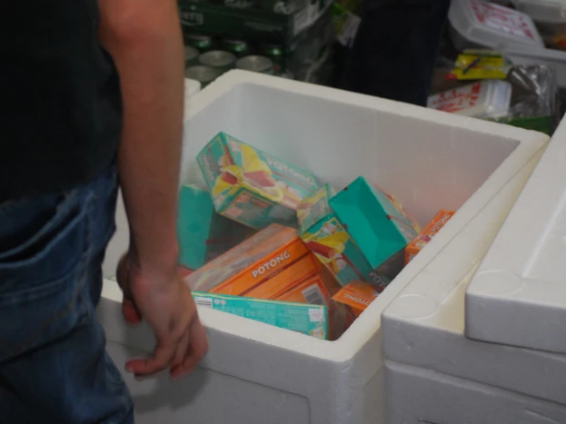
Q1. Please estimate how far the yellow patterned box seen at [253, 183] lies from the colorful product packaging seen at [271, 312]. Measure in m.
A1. 0.263m or so.

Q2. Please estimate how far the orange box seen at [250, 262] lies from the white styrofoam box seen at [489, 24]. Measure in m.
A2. 1.066m or so.

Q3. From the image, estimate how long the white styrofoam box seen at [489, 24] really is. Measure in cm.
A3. around 19.2cm

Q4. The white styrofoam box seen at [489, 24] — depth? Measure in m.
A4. That's 2.610m.

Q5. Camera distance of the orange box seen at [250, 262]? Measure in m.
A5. 1.758m from the camera.

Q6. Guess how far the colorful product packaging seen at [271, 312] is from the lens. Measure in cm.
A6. Its depth is about 160.9cm.

